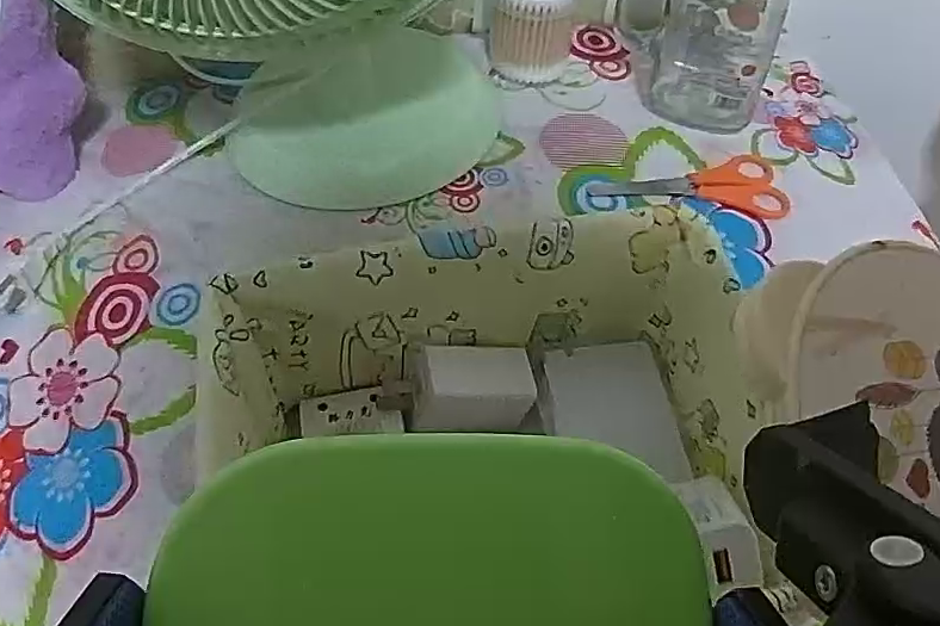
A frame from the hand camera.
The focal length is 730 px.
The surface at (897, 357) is 0.202 meters above the table.
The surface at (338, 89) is 0.039 meters above the table.
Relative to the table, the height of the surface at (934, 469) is 0.196 meters.
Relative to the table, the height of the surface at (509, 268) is 0.087 meters.
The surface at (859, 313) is 0.204 meters above the table.
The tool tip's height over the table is 0.176 meters.
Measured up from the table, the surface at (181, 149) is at 0.000 meters.
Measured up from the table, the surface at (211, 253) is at 0.000 meters.
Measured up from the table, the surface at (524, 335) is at 0.044 meters.
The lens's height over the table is 0.306 meters.
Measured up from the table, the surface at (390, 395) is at 0.031 meters.
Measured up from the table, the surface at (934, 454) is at 0.196 meters.
